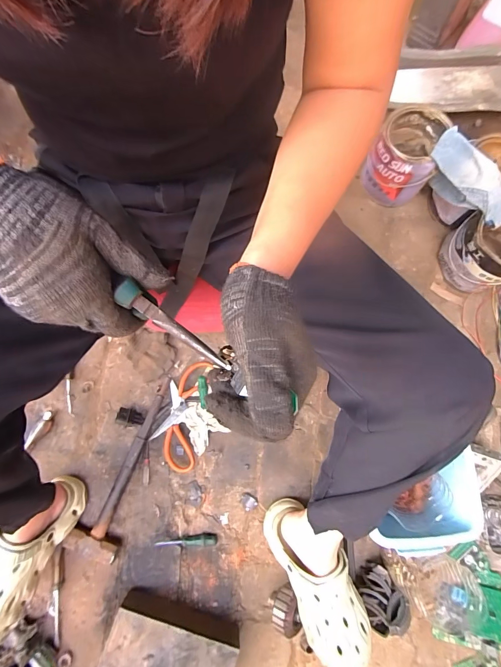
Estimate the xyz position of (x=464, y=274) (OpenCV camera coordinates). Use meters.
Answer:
(0.491, -0.135, 0.756)

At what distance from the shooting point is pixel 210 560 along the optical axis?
2.095 ft

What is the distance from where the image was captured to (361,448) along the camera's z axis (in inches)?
17.03

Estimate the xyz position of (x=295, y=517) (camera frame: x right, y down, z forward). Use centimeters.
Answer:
(8.3, 33.6, 60.0)

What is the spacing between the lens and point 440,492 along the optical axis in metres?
0.510

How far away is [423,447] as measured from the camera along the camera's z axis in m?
0.371

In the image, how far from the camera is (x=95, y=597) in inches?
24.12

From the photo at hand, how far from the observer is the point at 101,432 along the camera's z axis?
0.687 metres

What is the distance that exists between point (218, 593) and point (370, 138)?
0.769m

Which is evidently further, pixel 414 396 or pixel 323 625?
pixel 323 625

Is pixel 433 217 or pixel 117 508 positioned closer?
pixel 117 508

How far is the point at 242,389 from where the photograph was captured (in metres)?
0.218

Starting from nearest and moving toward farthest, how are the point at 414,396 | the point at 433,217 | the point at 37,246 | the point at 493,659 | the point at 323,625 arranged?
the point at 37,246 → the point at 414,396 → the point at 323,625 → the point at 493,659 → the point at 433,217

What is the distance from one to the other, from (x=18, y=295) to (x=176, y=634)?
634 mm

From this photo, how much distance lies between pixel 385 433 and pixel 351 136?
0.306m

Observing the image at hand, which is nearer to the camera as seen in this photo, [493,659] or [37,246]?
[37,246]

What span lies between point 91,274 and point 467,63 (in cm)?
114.6

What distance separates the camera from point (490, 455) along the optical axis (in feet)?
2.147

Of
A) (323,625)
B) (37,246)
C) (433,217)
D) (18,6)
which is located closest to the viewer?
(18,6)

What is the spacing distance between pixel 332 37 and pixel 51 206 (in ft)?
0.759

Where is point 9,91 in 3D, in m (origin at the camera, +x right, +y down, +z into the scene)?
(-0.667, -0.671, 0.912)

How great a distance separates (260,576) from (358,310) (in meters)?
0.569

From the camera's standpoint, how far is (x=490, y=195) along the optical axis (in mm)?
685
